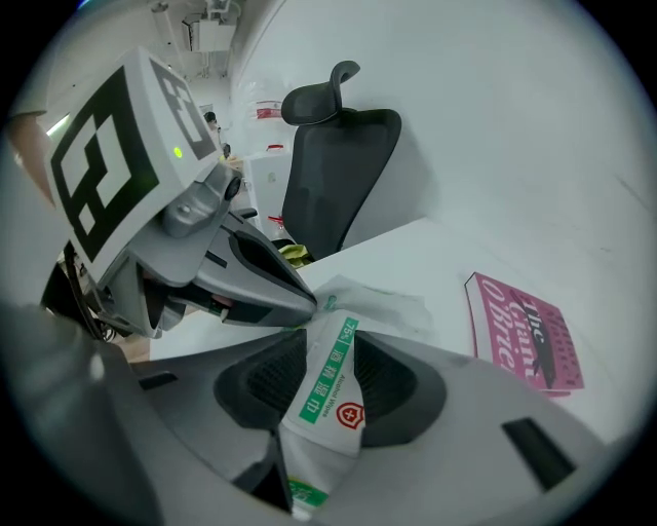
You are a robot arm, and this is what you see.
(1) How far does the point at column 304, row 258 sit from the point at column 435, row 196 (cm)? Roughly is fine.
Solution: 56 cm
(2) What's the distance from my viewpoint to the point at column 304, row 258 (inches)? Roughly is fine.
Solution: 28 in
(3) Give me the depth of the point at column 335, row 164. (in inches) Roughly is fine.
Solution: 17 in
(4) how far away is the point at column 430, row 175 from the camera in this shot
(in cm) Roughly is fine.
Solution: 34 cm
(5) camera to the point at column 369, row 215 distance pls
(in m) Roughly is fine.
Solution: 0.58 m
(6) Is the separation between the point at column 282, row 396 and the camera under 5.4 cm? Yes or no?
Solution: no
